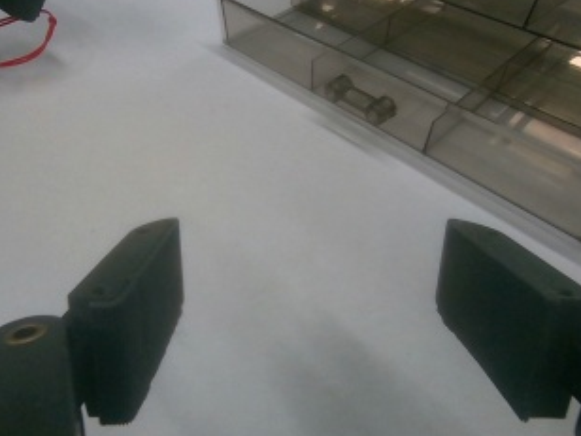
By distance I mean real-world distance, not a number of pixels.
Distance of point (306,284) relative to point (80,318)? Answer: 9.9 cm
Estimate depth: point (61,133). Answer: 20.7 cm
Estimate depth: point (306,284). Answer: 15.3 cm
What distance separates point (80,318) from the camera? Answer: 6.2 cm
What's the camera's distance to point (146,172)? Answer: 18.9 cm
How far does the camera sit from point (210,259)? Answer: 16.0 cm
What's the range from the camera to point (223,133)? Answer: 20.8 cm
